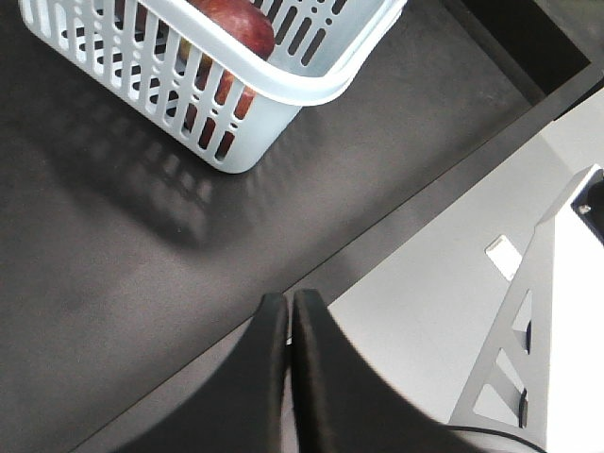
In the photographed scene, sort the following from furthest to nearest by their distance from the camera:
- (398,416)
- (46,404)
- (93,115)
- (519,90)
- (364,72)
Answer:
(519,90)
(364,72)
(93,115)
(46,404)
(398,416)

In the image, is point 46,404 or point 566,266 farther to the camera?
point 566,266

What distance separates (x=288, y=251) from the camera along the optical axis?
38.9 cm

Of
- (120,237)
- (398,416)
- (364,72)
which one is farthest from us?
(364,72)

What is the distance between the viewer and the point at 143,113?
0.369m

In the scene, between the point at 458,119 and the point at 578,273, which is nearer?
the point at 578,273

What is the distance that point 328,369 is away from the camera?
81 mm

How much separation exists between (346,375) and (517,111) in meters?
0.618

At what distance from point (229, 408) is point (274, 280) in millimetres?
305

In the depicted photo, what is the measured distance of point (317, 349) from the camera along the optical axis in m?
0.088

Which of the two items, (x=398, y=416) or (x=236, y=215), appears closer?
(x=398, y=416)

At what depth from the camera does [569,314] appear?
1.342 feet

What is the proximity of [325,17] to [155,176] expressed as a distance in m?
0.208

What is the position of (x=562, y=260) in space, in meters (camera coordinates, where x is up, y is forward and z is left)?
(-0.047, 0.411, -0.235)

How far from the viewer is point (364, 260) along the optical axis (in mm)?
335

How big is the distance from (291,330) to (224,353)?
0.602 feet

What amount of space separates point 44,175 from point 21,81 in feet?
0.275

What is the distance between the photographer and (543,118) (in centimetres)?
51.0

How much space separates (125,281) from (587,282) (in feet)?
1.252

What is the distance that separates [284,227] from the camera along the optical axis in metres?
0.397

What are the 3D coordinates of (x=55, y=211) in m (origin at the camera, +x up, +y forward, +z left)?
(-0.004, 0.329, 0.166)

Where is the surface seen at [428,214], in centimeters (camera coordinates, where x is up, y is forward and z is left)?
(-0.6, 37.8, -11.0)

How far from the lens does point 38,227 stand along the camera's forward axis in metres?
0.320
